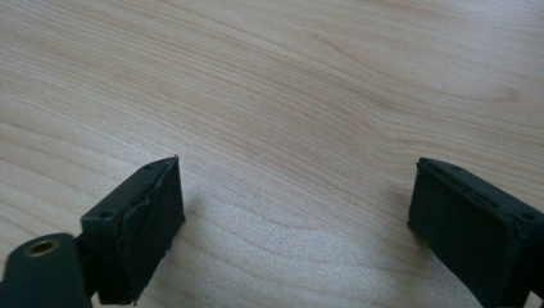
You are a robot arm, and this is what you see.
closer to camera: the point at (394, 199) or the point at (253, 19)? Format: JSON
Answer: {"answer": "point at (394, 199)"}
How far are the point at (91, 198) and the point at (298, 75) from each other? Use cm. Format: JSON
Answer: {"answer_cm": 10.1}
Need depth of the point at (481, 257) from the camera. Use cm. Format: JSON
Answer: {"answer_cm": 6.3}
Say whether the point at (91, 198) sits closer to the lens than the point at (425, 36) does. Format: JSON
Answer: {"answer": true}
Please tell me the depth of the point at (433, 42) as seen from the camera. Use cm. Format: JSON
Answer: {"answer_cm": 14.3}
